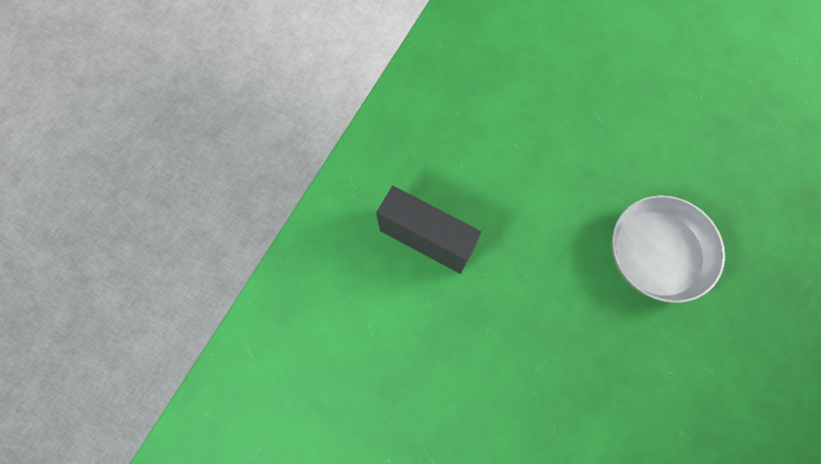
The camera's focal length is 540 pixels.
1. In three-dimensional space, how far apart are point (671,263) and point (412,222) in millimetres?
298mm
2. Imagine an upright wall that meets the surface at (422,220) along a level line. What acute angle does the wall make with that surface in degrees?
90 degrees
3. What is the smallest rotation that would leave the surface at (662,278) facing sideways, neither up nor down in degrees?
90 degrees
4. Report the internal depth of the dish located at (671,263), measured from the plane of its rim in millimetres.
24mm
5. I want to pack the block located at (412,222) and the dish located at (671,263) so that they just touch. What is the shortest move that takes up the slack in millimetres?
147mm
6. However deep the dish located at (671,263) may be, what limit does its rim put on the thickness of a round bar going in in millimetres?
117mm
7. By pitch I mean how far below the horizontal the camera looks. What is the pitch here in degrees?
73 degrees
